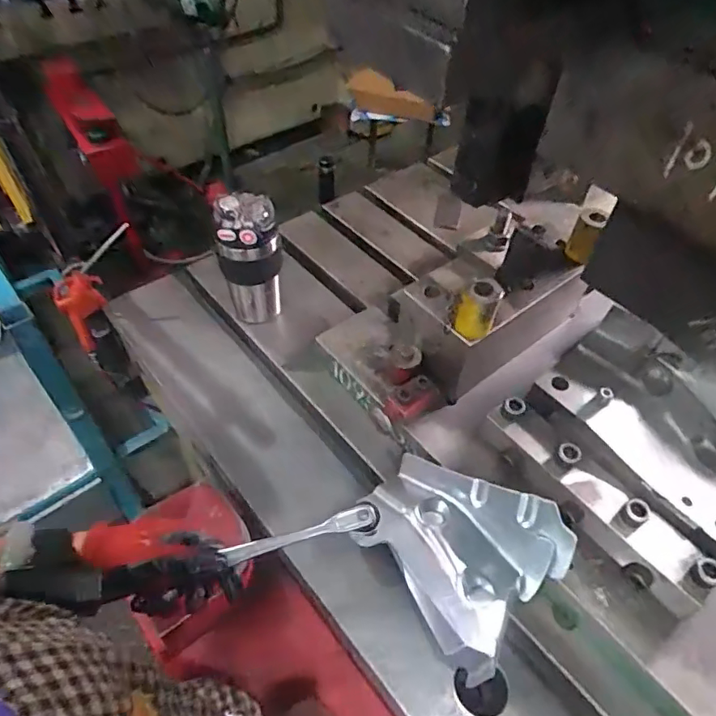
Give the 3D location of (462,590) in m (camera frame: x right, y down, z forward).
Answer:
(0.095, 0.210, 0.477)

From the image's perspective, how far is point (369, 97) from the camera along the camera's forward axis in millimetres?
1756

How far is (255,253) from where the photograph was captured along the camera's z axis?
25.05 inches

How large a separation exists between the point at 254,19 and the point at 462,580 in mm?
1399

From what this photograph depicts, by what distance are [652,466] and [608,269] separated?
0.235 m

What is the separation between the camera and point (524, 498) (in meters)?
0.499

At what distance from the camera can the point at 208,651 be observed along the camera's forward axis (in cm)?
54.6

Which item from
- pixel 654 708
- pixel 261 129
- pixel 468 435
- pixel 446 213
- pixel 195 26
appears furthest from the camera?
pixel 261 129

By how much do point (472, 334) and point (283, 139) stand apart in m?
1.654

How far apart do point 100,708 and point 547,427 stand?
18.32 inches

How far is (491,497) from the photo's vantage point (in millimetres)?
527

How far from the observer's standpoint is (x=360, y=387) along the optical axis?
652 mm

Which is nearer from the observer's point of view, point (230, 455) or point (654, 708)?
point (654, 708)

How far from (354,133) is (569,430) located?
70.48 inches

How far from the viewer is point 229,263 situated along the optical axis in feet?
2.121

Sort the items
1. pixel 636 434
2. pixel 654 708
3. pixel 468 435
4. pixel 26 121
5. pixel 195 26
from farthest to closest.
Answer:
pixel 26 121
pixel 195 26
pixel 468 435
pixel 636 434
pixel 654 708

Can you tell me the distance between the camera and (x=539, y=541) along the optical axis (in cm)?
50.5

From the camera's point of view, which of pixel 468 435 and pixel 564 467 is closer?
pixel 564 467

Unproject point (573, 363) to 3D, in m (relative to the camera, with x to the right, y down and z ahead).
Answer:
(0.244, 0.006, 0.597)

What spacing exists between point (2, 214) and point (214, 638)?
1.912 feet

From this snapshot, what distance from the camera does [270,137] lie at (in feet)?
6.366

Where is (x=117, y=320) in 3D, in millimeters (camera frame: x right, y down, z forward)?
(-334, -52, 734)

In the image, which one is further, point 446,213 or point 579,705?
point 446,213
